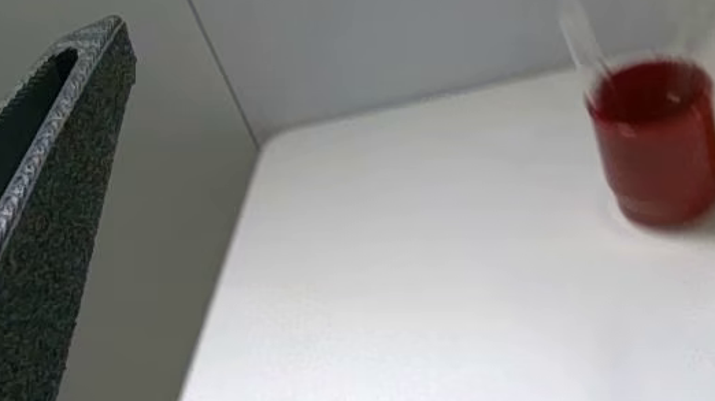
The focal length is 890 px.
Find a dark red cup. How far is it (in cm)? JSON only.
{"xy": [643, 93], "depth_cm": 59.6}
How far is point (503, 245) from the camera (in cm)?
61.1
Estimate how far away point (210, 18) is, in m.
0.80
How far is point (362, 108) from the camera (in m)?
0.83
